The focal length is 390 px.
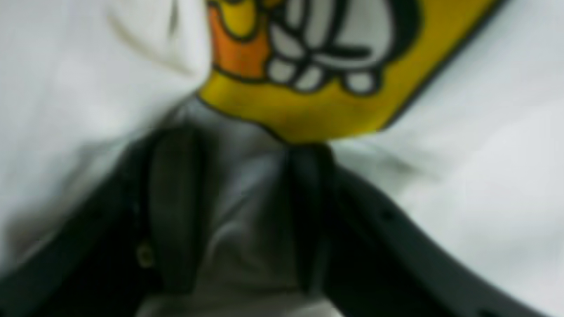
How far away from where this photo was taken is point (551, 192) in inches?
5.20

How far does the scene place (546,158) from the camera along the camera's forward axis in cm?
13.2

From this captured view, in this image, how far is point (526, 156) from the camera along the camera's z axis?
13.1 centimetres

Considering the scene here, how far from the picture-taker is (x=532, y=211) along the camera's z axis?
13.1 centimetres

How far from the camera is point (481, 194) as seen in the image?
126mm

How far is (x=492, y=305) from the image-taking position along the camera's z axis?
0.192 feet

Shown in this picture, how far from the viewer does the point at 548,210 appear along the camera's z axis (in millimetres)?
132

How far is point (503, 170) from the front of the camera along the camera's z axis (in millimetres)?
129

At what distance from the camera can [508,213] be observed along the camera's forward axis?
0.426ft
